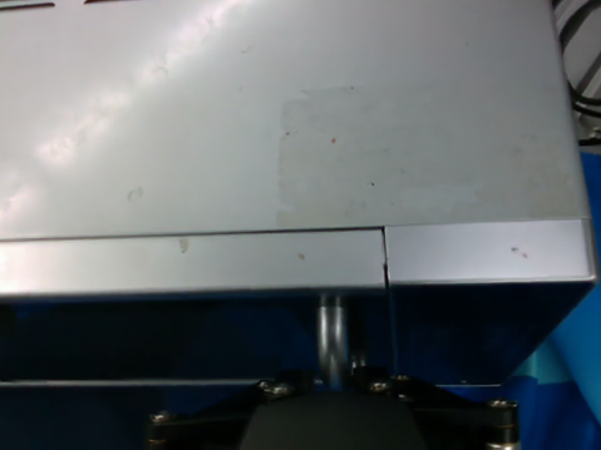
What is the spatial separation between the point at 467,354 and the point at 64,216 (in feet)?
0.707

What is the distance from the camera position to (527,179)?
0.698 ft

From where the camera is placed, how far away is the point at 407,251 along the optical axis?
0.209 meters

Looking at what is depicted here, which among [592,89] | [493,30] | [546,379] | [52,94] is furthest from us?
[592,89]

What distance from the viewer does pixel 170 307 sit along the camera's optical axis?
9.38 inches

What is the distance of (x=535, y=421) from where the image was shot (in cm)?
41.3

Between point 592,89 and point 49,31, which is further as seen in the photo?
point 592,89

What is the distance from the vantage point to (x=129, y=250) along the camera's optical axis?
0.752ft

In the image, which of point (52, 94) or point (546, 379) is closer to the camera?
point (52, 94)

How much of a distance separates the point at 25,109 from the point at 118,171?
6.0 cm

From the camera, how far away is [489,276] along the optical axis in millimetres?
201

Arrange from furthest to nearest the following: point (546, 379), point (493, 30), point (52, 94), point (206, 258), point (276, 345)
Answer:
point (546, 379) → point (276, 345) → point (52, 94) → point (493, 30) → point (206, 258)

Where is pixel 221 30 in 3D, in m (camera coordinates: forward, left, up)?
(0.267, 0.036, 0.090)

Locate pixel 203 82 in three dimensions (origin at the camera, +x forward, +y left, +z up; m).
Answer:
(0.256, 0.043, 0.064)

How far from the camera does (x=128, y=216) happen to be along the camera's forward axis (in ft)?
0.771

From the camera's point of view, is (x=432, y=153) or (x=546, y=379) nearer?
(x=432, y=153)

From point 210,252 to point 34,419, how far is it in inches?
14.24

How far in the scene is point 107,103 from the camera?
0.260 meters

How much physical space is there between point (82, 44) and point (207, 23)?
0.061m

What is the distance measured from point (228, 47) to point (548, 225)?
0.522ft

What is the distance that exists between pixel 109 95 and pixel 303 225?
0.366 feet

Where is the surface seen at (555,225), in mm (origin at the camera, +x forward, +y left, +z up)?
(204, -94, 0)

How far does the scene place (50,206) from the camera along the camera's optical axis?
0.797 feet
